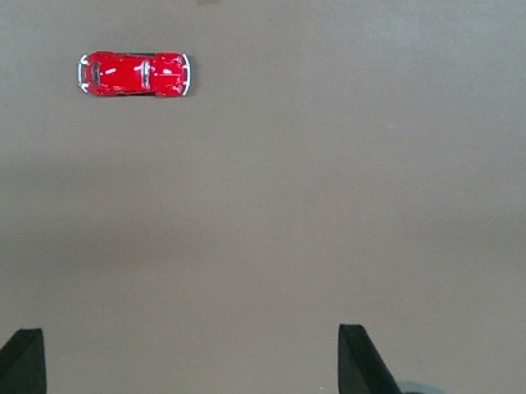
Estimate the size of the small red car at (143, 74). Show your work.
Actual span ≈ 12.0 cm
Opposite edges: (78, 73), (190, 75)
Span in pixels = sqrt((190 - 78)^2 + (75 - 73)^2) = 112 px
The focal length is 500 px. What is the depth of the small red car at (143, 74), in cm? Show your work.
Distance = focal length * actual span / span in pixels = 500 * 12.0 / 112 = 53.6 cm
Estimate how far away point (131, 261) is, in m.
0.560
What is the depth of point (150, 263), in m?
0.561
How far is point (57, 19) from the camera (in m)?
0.525
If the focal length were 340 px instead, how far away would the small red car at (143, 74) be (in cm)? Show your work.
Distance = focal length * actual span / span in pixels = 340 * 12.0 / 112 = 36.4 cm
